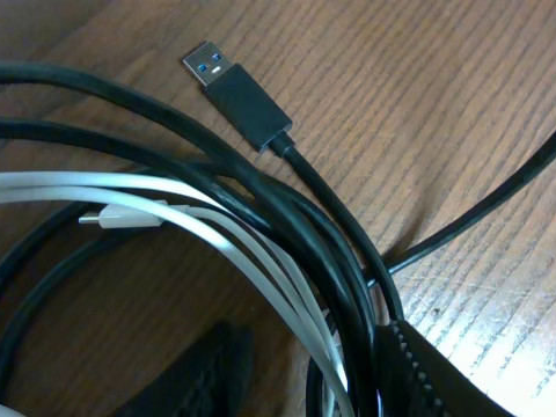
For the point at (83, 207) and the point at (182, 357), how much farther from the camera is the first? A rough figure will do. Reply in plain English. The point at (83, 207) sits 0.05 meters further back.
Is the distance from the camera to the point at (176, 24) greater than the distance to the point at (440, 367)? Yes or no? yes
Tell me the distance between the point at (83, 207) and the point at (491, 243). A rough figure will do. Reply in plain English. The distance is about 0.14 meters.
